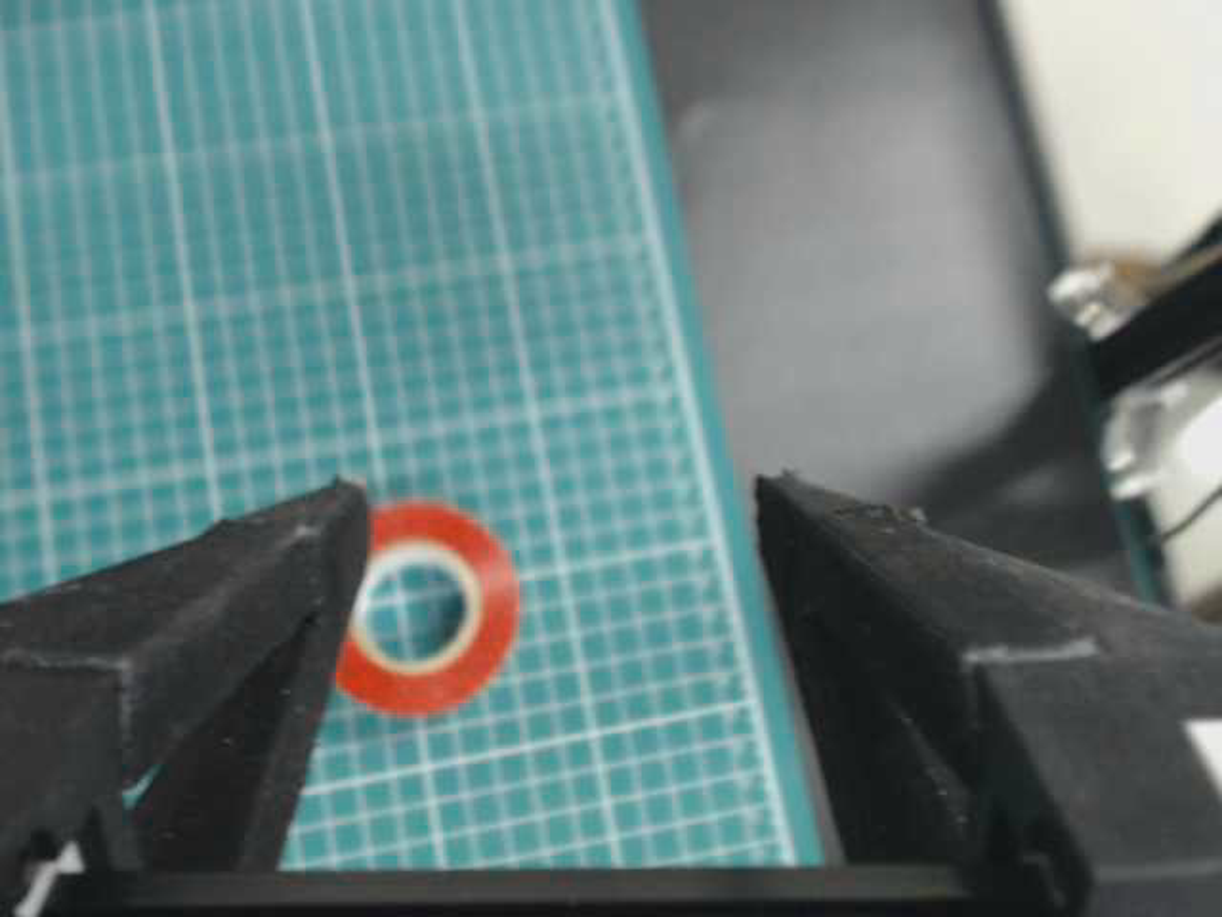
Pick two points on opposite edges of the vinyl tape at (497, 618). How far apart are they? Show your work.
Actual size: about 6.0 cm
Opposite edges: (413, 717), (458, 510)
Size in the image = sqrt((458 - 413)^2 + (717 - 510)^2) = 212 px
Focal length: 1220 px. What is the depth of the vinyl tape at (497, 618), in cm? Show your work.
Distance = focal length * actual size / size in the image = 1220 * 6.0 / 212 = 34.5 cm
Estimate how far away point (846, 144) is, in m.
0.41
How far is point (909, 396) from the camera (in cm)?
39.4
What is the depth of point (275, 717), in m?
0.13
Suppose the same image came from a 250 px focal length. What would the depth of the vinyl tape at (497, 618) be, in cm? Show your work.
Distance = focal length * actual size / size in the image = 250 * 6.0 / 212 = 7.1 cm
